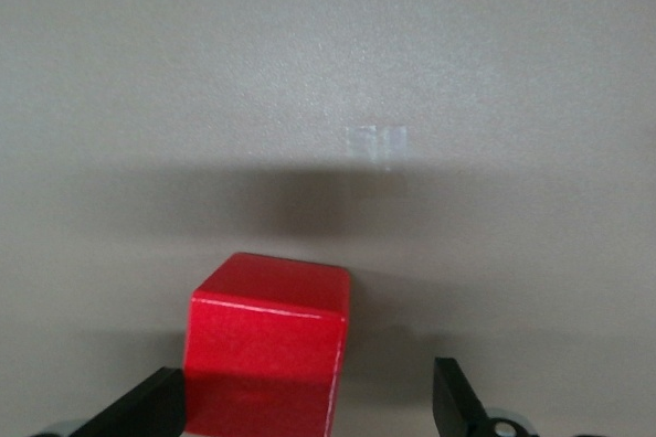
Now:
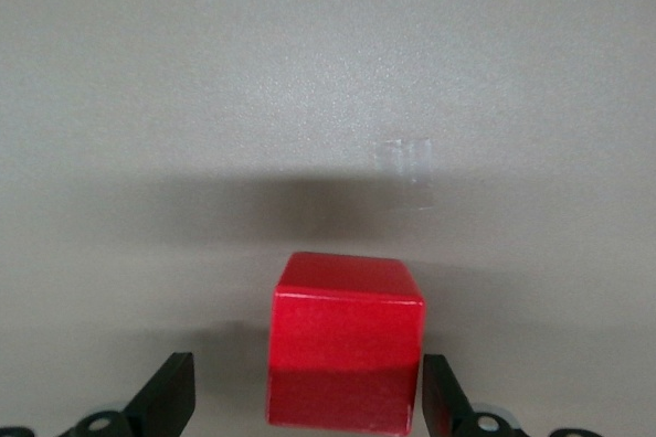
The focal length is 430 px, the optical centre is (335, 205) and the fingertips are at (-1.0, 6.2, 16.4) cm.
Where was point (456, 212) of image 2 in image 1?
[431, 204]
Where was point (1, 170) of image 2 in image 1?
out of view
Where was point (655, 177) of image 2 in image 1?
[640, 173]
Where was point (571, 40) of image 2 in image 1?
[557, 26]
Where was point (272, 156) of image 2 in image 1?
[240, 138]
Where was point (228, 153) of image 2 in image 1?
[195, 135]
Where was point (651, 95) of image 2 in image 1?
[638, 87]
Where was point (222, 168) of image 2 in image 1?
[189, 149]
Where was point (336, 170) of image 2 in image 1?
[306, 155]
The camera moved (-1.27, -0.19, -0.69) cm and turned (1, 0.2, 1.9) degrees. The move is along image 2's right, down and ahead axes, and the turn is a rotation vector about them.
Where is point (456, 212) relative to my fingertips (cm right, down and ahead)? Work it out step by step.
Same point in image 1: (431, 204)
Lens distortion: small
Without the rotation = (431, 204) rotated by (-1, -0.2, -1.9) degrees = (429, 208)
Shift in x = 429 - 456 = -27 px
Pixels from centre = 429 - 335 = 94 px
Depth = (focal length * move right - pixels from centre * move ahead) / shift = (430 * (-1.27) - 94 * (-0.69)) / (-27) = (-546.1 - (-64.86)) / (-27) = -481.24 / (-27) = 17.8 cm
Right of the camera = (x - centre x) * depth / focal length = (456 - 335) * 17.8 / 430 = 5.0 cm
Down from the camera = (y - centre y) * depth / focal length = (212 - 205) * 17.8 / 430 = 0.3 cm
Offset = (right, down, depth) - fingertips = (5.0, 0.3, 17.8) - (-1.0, 6.2, 16.4) = (6.0, -5.9, 1.4) cm
Between the fingers? no
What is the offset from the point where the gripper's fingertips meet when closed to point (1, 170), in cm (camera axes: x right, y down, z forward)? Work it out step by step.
Same point in image 1: out of view, so can't triangulate
Depth by eye ~ 17.9 cm
Right of the camera ~ -14.1 cm
Down from the camera ~ -1.5 cm
Offset = (right, down, depth) - fingertips = (-14.1, -1.5, 17.9) - (-1.0, 6.2, 16.4) = (-13.1, -7.7, 1.5) cm
Between the fingers? no
